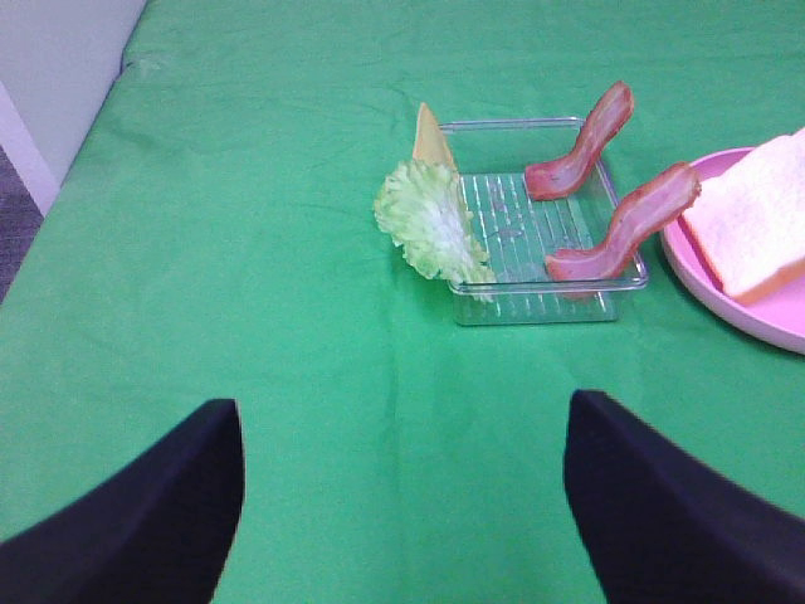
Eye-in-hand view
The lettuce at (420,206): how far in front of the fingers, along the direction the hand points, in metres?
Looks like 0.328 metres.

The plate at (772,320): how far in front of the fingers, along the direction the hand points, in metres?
Looks like 0.301 metres.

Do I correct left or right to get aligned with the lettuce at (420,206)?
Should be right.

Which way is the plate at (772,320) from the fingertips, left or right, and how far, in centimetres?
Approximately 27.0 centimetres to the right.

